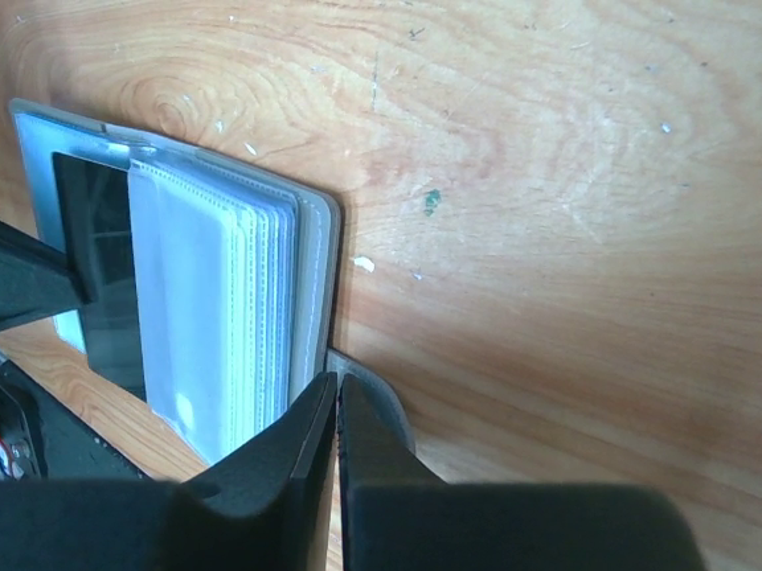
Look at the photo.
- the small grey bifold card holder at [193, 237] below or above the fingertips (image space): above
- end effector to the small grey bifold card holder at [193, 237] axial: 33 millimeters
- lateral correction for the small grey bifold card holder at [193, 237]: left
